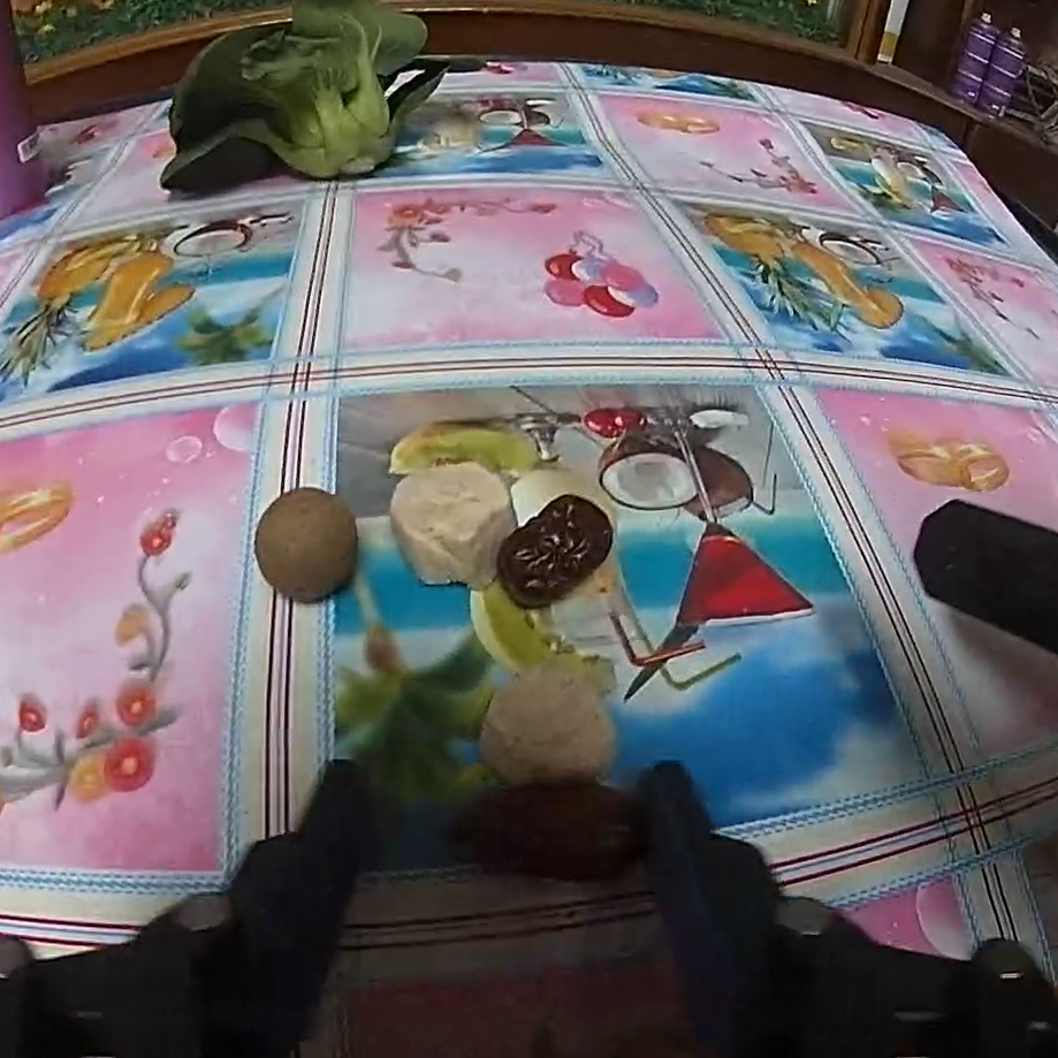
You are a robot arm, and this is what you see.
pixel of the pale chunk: 451,525
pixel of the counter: 83,560
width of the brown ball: 0.9 inches.
